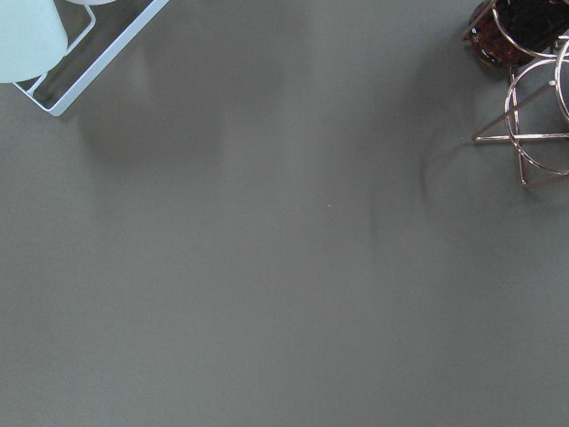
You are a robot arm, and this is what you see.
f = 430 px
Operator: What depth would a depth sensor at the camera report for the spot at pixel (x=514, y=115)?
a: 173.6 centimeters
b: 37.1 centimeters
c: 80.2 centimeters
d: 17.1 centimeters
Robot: b
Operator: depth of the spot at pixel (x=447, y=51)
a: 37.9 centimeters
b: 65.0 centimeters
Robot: a
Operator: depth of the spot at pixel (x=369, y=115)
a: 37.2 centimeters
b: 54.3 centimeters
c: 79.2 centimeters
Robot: a
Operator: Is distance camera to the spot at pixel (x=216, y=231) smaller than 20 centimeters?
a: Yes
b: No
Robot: b
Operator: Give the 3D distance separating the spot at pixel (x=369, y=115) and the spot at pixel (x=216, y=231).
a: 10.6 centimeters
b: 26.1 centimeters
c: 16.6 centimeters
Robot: c
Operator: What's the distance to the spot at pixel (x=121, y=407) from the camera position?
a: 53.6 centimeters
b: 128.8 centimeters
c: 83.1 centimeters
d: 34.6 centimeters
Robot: d
